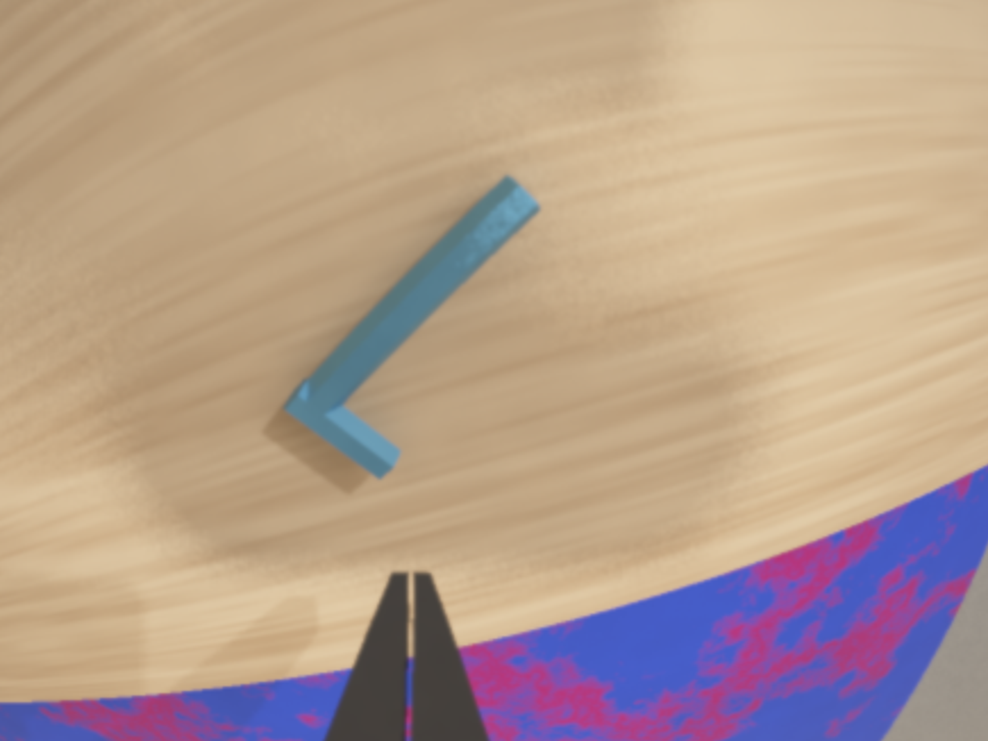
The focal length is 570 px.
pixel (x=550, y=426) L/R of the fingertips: right
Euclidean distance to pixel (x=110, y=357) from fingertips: 7.8 cm
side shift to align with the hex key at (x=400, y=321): left: 0.2 cm
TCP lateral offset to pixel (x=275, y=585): left: 3.6 cm
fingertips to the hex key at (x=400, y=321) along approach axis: 1.8 cm
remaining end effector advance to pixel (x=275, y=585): 2.7 cm
